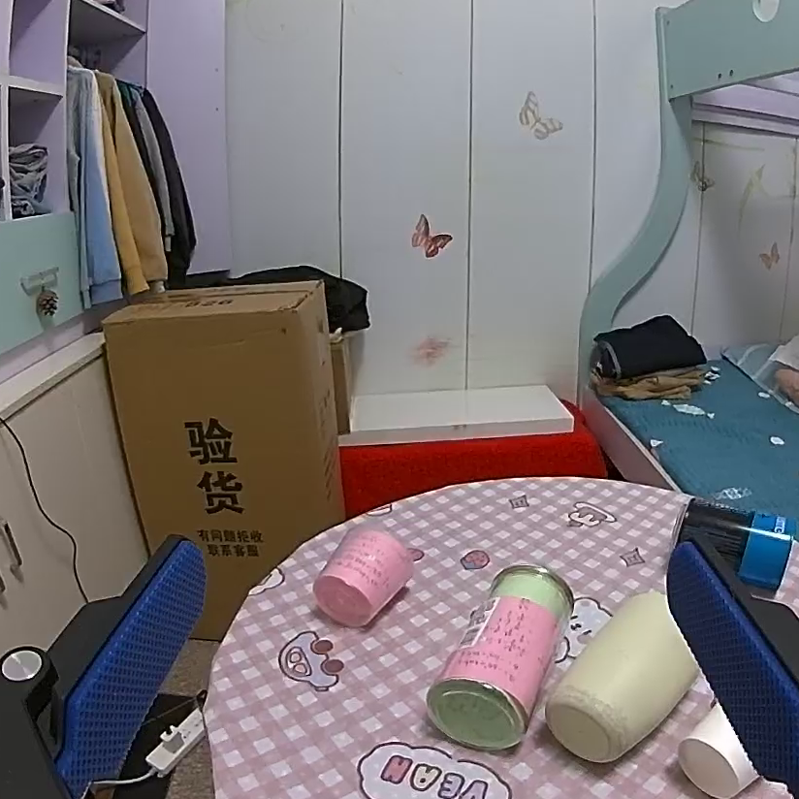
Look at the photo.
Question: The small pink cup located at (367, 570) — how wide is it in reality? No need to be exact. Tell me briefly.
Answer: 6 centimetres, roughly.

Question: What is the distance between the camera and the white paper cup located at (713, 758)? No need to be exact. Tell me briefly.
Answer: 27 centimetres from the camera.

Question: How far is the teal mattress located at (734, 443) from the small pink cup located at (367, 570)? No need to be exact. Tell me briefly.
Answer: It comes to 125 centimetres.

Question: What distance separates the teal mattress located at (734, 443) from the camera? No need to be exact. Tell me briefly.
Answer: Around 140 centimetres.

